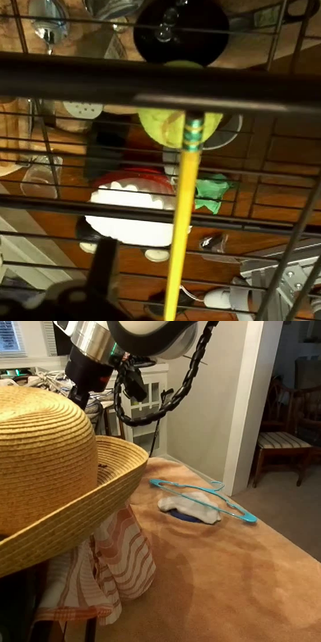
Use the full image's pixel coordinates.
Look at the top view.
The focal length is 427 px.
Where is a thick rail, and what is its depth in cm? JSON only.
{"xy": [67, 78], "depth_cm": 14.0}
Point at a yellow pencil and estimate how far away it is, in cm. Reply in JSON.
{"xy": [184, 200], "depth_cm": 18.1}
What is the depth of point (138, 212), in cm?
48.2
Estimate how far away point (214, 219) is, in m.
0.480
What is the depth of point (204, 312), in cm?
89.8
